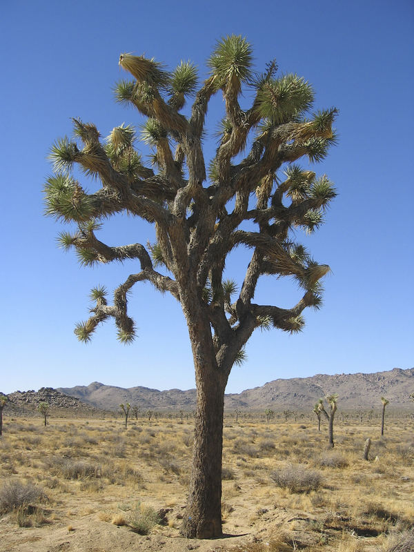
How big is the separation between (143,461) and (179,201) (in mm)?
15068

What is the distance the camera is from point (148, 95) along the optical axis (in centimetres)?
761

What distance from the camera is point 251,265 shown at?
8609 mm

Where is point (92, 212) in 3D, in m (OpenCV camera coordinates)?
(-1.98, -1.11, 7.41)

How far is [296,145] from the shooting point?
815cm

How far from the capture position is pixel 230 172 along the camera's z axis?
798 centimetres

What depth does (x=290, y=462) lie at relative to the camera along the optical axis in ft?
63.1

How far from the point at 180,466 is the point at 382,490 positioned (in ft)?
26.2

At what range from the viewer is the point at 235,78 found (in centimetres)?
716

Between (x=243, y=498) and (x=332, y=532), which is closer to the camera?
(x=332, y=532)

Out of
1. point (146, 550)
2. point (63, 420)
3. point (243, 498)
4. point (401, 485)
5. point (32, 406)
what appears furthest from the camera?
point (32, 406)

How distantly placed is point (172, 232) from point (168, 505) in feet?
22.9

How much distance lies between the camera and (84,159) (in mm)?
7227

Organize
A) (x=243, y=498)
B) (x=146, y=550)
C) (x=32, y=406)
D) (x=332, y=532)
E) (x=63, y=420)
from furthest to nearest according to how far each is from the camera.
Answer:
(x=32, y=406) → (x=63, y=420) → (x=243, y=498) → (x=332, y=532) → (x=146, y=550)

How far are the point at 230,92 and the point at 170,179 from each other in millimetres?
1926

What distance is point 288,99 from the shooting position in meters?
7.16

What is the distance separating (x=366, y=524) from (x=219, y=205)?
7005 millimetres

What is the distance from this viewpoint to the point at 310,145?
8.12 meters

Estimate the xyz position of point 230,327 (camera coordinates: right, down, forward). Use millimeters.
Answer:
(435, 966, 8016)

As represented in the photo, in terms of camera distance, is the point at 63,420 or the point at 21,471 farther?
the point at 63,420

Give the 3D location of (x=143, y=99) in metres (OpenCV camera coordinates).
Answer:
(-1.14, -3.19, 7.68)

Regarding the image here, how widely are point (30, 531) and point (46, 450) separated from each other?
44.2 feet

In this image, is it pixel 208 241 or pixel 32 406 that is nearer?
pixel 208 241
